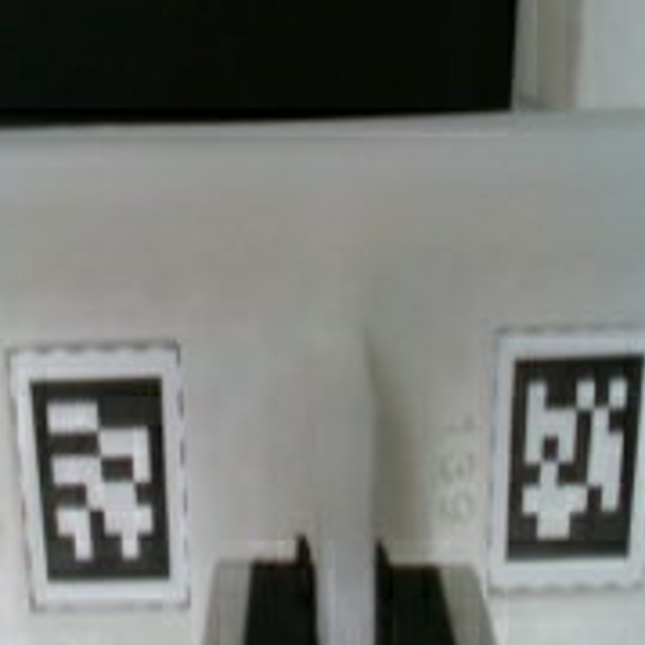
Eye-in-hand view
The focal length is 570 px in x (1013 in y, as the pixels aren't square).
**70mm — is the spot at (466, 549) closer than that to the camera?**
Nope

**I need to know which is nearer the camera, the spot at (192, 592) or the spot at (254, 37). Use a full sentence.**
In the depth comparison of the spot at (192, 592) and the spot at (254, 37), the closer one is the spot at (192, 592).

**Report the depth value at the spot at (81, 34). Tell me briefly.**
The spot at (81, 34) is at a depth of 157mm.

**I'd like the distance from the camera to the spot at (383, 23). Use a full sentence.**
The distance between the lens and the spot at (383, 23) is 167mm.

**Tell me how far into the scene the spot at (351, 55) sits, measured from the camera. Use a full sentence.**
The camera sees the spot at (351, 55) at a depth of 168mm.

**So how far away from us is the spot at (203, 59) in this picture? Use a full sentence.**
As far as I can tell, the spot at (203, 59) is 163mm from the camera.

